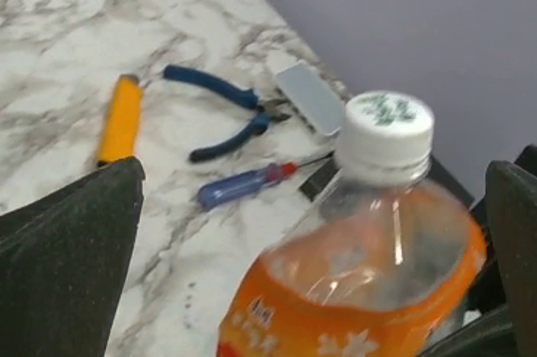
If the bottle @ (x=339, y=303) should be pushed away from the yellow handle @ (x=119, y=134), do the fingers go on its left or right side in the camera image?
left
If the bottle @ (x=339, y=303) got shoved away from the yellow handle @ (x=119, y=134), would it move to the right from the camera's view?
yes
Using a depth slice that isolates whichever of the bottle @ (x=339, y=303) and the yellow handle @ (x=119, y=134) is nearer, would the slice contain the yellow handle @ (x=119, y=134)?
no
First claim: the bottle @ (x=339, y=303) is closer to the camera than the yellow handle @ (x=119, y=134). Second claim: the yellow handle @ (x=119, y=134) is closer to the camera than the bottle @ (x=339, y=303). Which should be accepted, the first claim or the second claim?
the first claim
